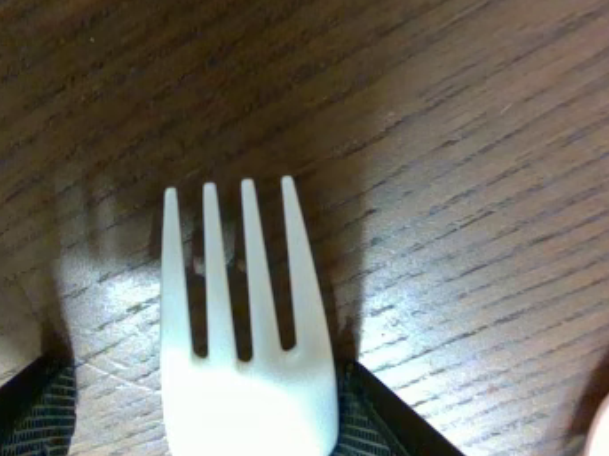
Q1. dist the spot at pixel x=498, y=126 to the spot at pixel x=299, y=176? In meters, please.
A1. 0.026 meters

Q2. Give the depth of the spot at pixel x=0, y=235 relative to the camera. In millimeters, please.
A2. 75 millimeters

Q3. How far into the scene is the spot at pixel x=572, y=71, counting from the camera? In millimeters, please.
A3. 75 millimeters

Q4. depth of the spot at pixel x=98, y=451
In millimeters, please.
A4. 101 millimeters

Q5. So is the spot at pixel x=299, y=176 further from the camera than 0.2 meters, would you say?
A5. no

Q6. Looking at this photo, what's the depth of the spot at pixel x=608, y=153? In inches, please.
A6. 3.2 inches

